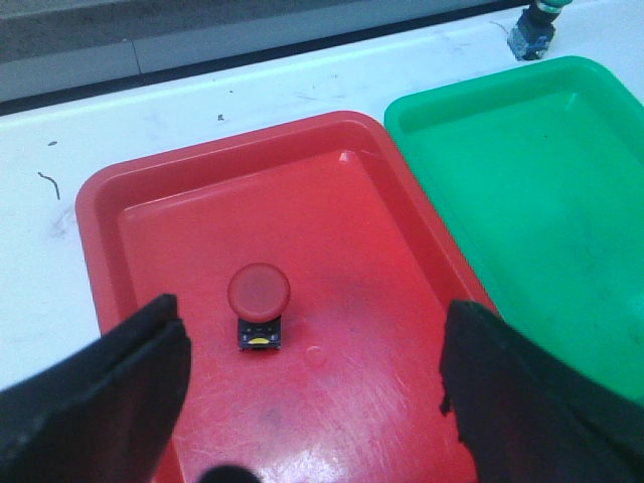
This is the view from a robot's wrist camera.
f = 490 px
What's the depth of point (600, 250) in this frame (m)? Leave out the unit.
0.426
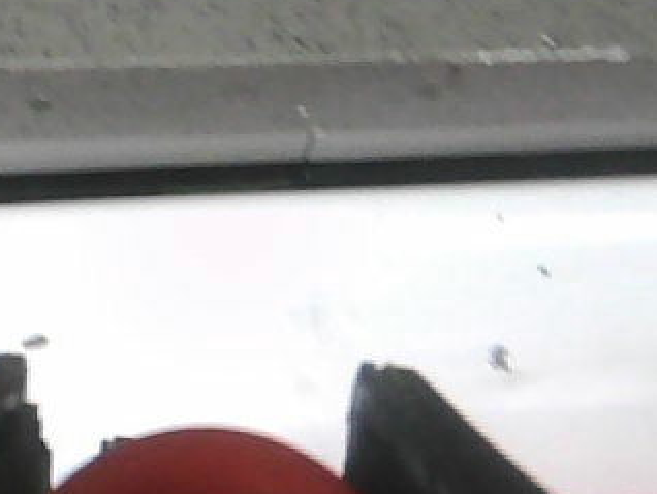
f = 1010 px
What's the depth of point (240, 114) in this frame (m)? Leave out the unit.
0.271
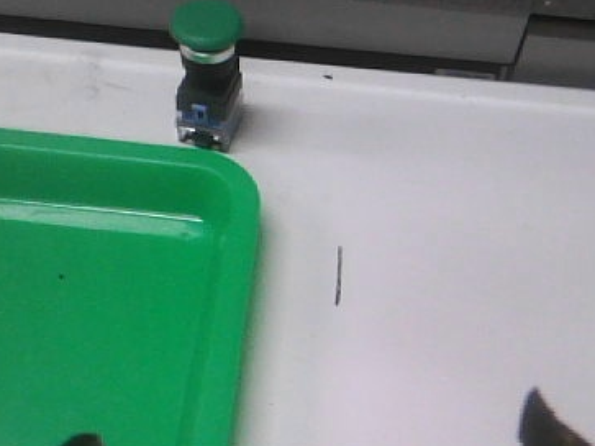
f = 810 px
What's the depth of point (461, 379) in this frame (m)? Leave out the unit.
0.378
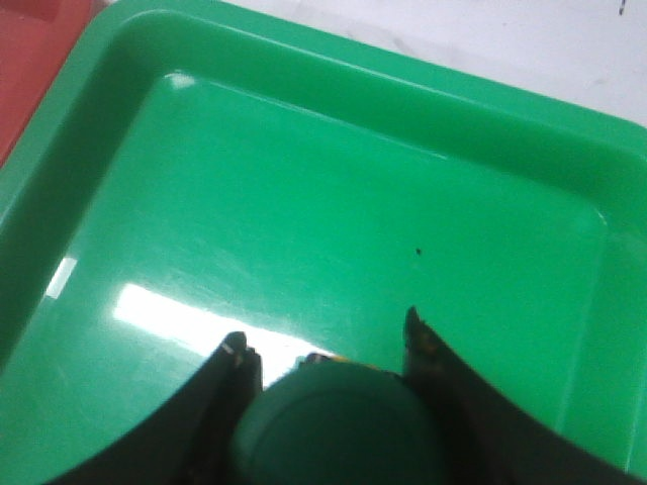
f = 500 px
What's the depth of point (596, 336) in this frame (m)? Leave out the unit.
0.197
